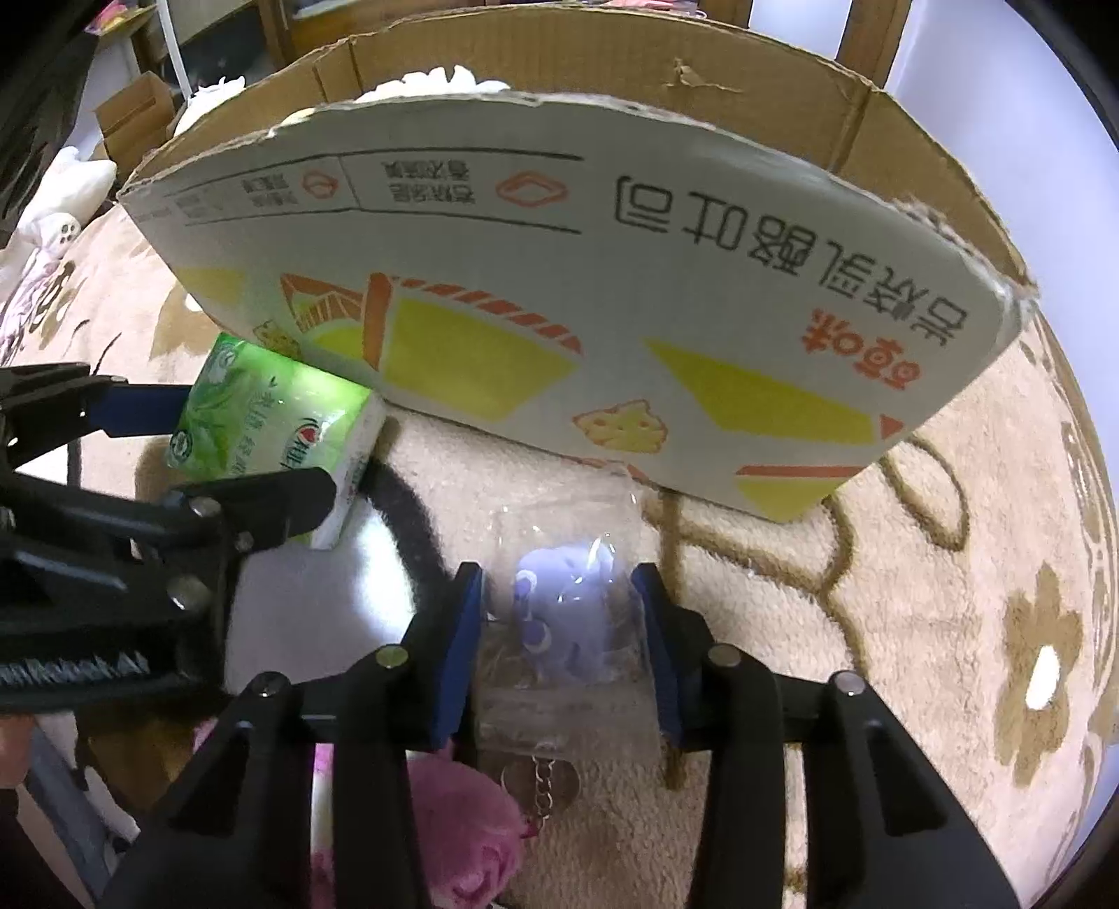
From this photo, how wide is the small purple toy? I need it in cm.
2.6 centimeters
